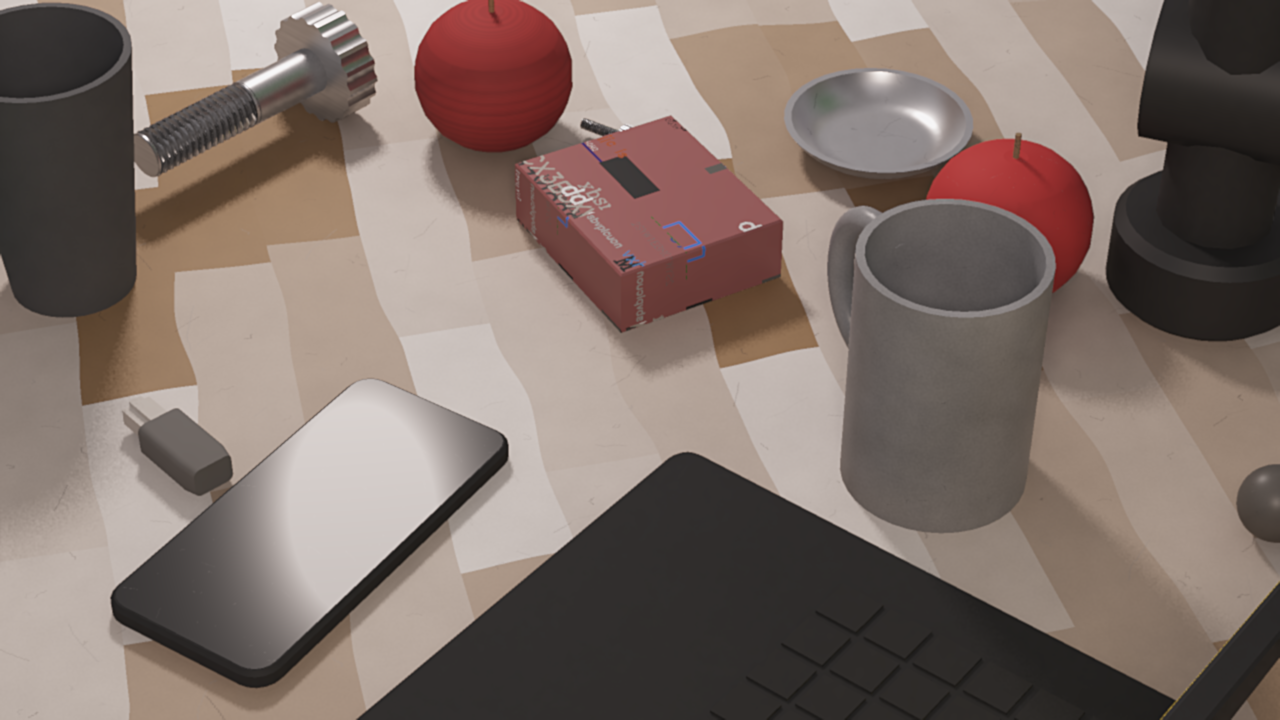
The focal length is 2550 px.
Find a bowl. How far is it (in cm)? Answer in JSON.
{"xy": [878, 122], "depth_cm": 107.3}
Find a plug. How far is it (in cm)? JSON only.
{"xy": [179, 446], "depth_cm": 89.3}
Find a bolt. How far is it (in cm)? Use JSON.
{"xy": [301, 74], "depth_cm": 105.1}
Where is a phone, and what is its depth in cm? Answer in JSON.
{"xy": [309, 532], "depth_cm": 86.7}
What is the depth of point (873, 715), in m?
0.797
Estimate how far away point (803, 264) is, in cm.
100.2
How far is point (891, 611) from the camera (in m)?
0.833
